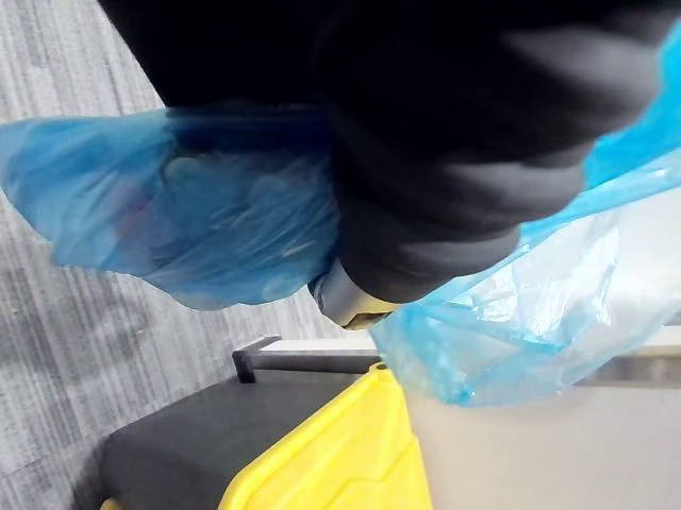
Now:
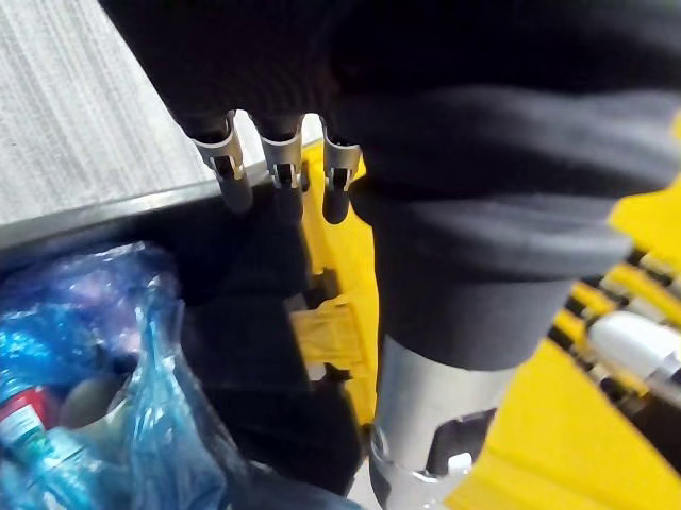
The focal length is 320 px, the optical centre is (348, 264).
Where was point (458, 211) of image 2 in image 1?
moved
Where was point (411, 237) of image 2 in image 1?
on the gripper
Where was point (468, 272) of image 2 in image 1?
on the gripper
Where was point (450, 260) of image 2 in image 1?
on the gripper
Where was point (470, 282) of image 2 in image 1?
on the gripper
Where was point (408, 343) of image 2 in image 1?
on the gripper
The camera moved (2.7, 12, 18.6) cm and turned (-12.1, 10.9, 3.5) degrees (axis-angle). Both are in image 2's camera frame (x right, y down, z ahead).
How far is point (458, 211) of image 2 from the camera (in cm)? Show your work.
Match in image 1: it moved, so can't triangulate
Depth by eye ≈ 6.2 cm
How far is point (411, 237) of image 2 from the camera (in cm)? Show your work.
Match in image 1: it moves with the camera, so can't triangulate
Depth by eye ≈ 6.9 cm
